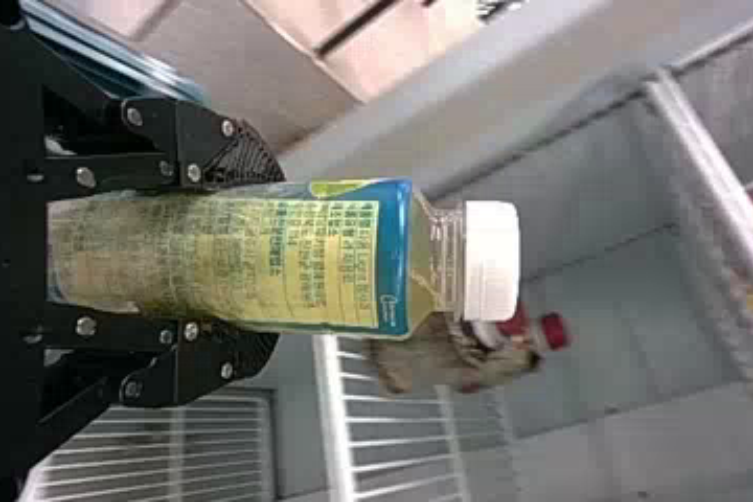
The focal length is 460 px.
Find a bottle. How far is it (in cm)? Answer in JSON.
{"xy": [321, 256], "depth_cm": 13.7}
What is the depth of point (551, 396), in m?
0.59
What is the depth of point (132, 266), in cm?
14.7
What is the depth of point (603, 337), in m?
0.57
